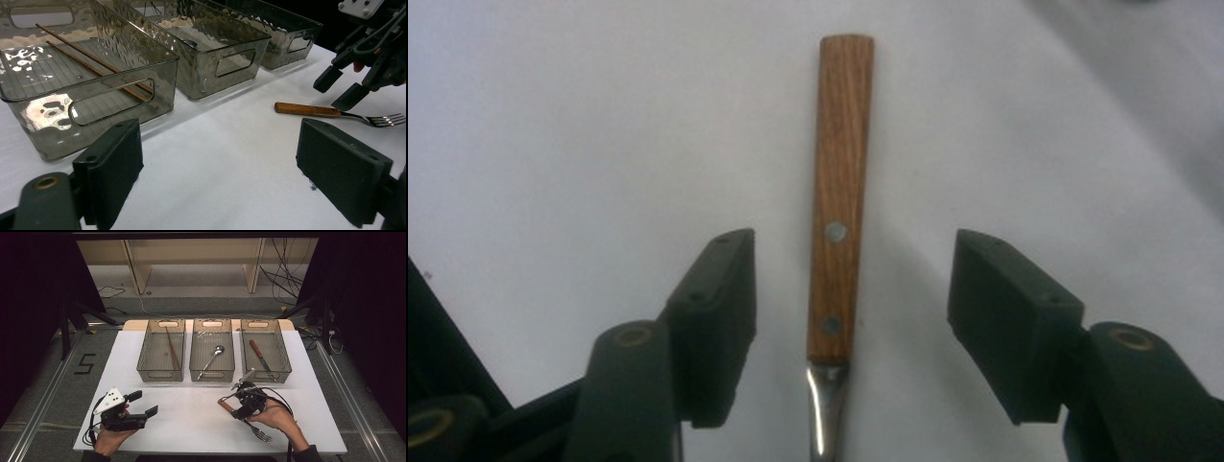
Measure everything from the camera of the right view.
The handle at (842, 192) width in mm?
14 millimetres
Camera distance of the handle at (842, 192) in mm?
122 millimetres
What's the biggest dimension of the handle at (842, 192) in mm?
96 millimetres
